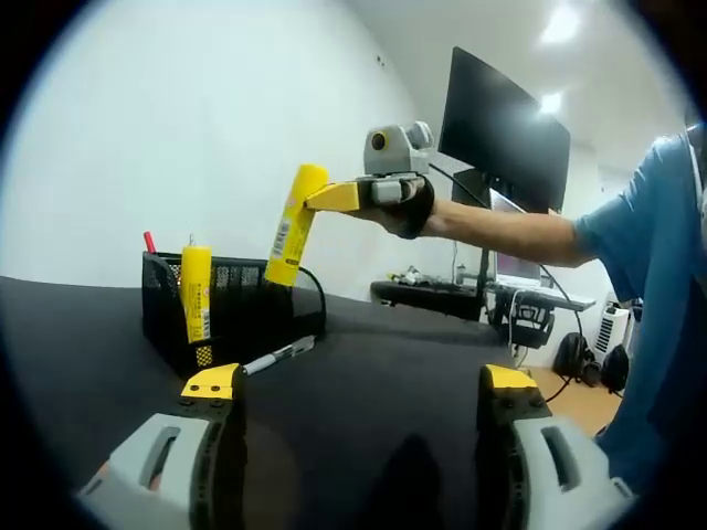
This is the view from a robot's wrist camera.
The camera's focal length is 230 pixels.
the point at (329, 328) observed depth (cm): 38.1
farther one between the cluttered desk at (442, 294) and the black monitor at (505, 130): cluttered desk
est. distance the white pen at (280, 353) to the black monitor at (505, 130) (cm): 77.7
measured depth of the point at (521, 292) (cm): 39.3
